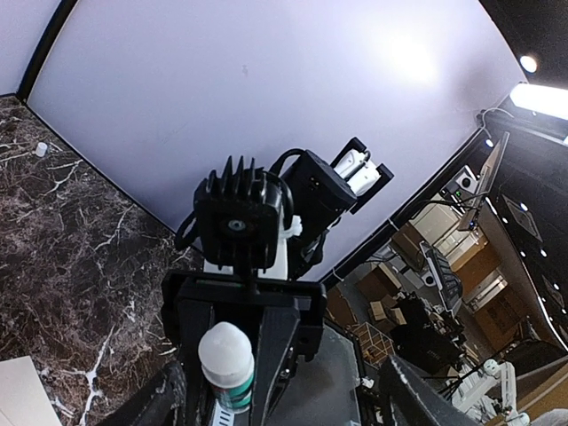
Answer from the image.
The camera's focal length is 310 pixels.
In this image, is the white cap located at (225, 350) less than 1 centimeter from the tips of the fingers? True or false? False
